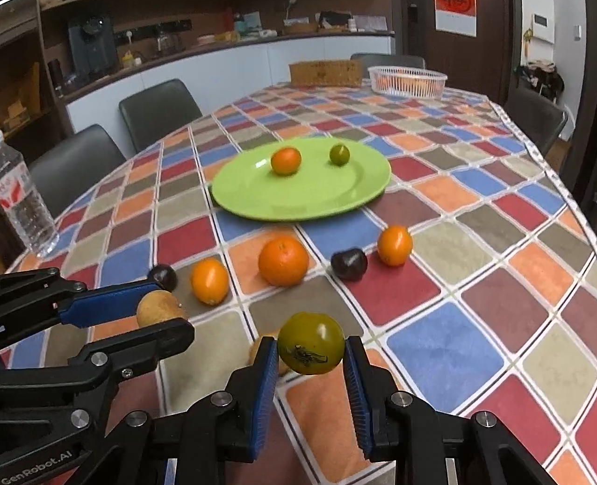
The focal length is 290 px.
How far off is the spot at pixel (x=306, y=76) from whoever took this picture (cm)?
94.3

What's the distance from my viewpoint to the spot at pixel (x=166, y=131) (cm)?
109.8

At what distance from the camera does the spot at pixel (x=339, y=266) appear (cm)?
22.3

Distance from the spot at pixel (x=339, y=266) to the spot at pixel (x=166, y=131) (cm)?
117.9

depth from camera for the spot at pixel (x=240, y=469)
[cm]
12.6

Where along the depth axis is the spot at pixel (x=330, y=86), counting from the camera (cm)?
93.8

